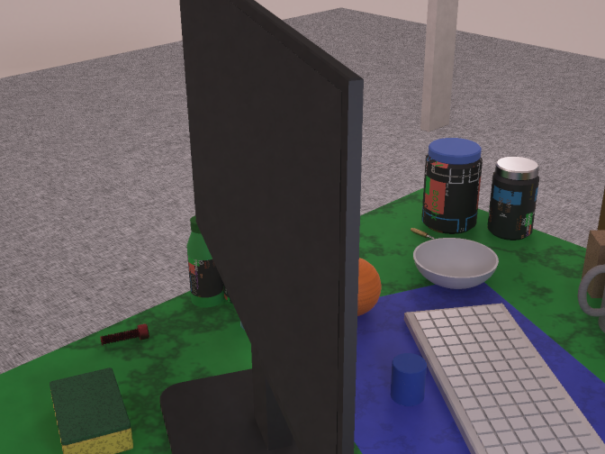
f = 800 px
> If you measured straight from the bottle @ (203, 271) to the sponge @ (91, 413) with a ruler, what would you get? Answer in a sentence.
The sponge @ (91, 413) lies at a distance from the bottle @ (203, 271) of about 26.7 centimeters.
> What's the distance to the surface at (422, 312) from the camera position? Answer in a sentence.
The picture puts the surface at (422, 312) at a depth of 101.1 centimeters.
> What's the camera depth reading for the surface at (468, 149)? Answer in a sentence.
From the viewpoint of this photo, the surface at (468, 149) is 119.8 centimeters away.
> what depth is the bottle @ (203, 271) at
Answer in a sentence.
Looking through the camera, the bottle @ (203, 271) is about 102.7 centimeters away.
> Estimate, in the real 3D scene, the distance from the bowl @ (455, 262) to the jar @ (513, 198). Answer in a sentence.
The Euclidean distance from the bowl @ (455, 262) to the jar @ (513, 198) measures 13.6 centimeters.
